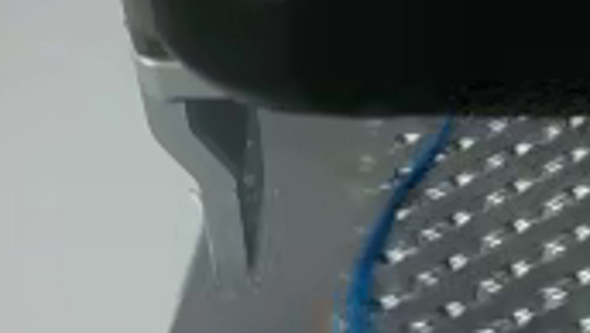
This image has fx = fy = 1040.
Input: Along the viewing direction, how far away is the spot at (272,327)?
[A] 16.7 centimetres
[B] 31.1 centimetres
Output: [B] 31.1 centimetres
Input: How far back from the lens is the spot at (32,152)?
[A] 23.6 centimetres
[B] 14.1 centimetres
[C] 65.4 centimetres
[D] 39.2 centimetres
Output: [D] 39.2 centimetres
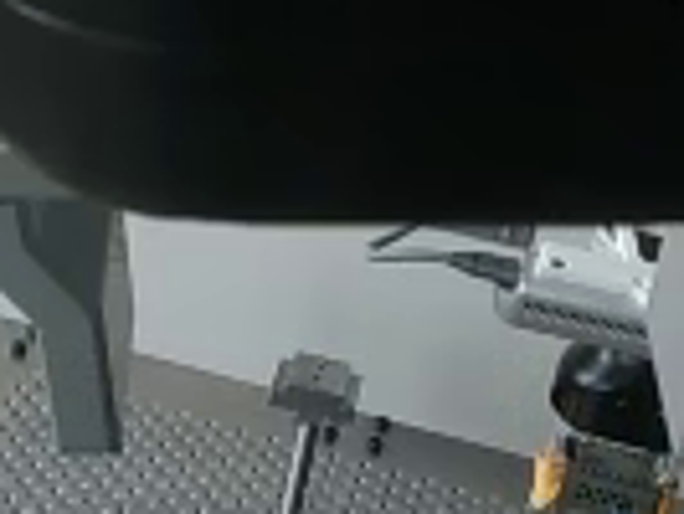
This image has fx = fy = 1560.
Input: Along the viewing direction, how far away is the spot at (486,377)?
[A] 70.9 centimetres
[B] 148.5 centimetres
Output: [B] 148.5 centimetres
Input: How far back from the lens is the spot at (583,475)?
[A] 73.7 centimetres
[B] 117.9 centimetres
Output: [A] 73.7 centimetres
